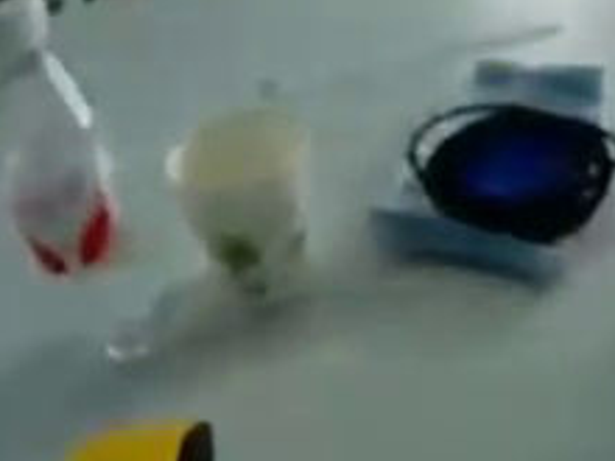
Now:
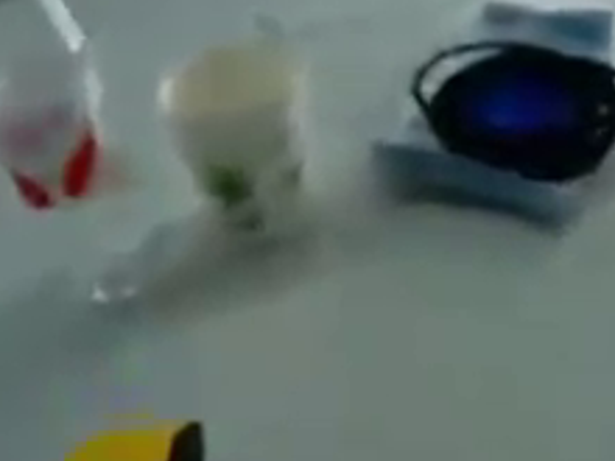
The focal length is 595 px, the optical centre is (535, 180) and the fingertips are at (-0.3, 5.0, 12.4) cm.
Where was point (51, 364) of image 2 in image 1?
[68, 419]
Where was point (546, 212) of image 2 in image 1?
[537, 272]
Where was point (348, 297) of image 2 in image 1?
[350, 353]
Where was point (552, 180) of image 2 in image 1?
[541, 241]
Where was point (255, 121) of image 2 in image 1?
[262, 194]
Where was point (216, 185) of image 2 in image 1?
[224, 252]
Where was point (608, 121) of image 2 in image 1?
[596, 182]
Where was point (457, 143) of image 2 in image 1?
[450, 208]
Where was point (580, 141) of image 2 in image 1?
[568, 202]
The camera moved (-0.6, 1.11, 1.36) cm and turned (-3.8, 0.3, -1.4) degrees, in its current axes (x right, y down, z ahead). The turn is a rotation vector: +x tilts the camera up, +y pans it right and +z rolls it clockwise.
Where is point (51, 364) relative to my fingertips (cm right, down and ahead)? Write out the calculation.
Same point in image 1: (68, 419)
Lens distortion: too large to triangulate
Depth by eye: about 18.8 cm
Right of the camera: about -21.4 cm
Down from the camera: about 8.1 cm
Offset = (right, down, depth) - fingertips = (-21.4, 8.1, 18.8) - (-0.3, 5.0, 12.4) = (-21.1, 3.1, 6.4) cm
Would closing now pinch that exact spot? no
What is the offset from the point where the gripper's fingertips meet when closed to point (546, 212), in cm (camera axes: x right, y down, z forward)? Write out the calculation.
Same point in image 1: (537, 272)
Lens distortion: too large to triangulate
Depth by eye: about 28.7 cm
Right of the camera = (x - centre x) * depth / focal length = (546 - 535) * 28.7 / 595 = 0.5 cm
Down from the camera = (y - centre y) * depth / focal length = (212 - 180) * 28.7 / 595 = 1.5 cm
Offset = (right, down, depth) - fingertips = (0.5, 1.5, 28.7) - (-0.3, 5.0, 12.4) = (0.8, -3.5, 16.3) cm
Would closing now pinch that exact spot? no
